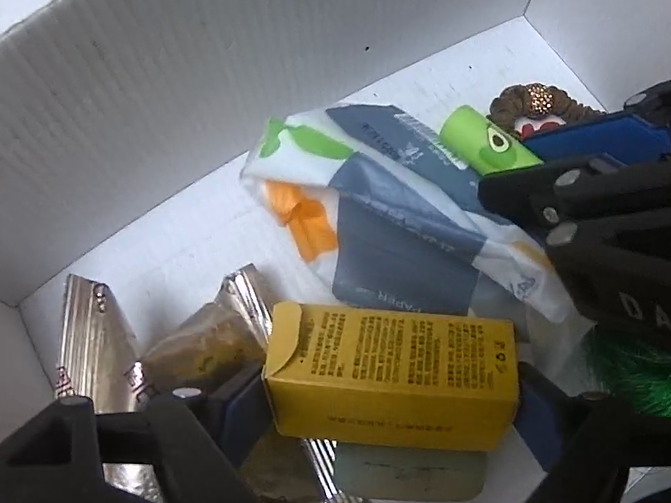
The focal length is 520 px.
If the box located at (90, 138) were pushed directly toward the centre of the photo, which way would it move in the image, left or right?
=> Right
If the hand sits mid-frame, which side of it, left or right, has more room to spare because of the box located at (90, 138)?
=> Right
